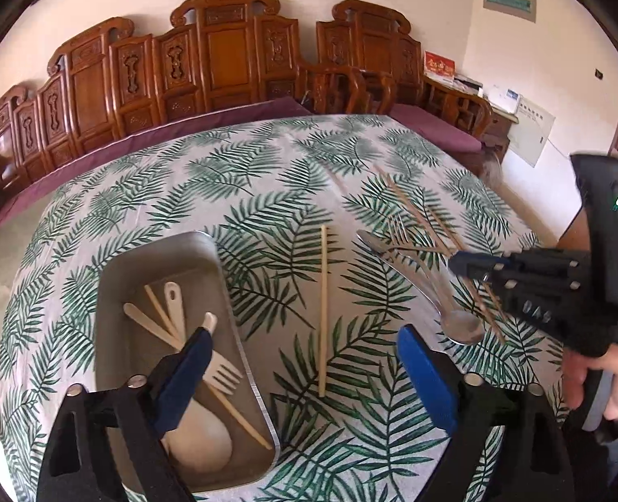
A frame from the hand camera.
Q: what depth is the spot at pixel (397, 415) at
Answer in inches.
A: approximately 6.5 in
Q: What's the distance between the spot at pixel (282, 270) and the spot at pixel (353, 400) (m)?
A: approximately 0.145 m
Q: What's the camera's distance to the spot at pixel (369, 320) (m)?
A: approximately 0.226 m
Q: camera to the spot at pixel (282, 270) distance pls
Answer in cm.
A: approximately 26.0 cm
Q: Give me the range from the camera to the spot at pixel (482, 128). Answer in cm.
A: approximately 96.6 cm
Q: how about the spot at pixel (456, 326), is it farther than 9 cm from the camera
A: yes
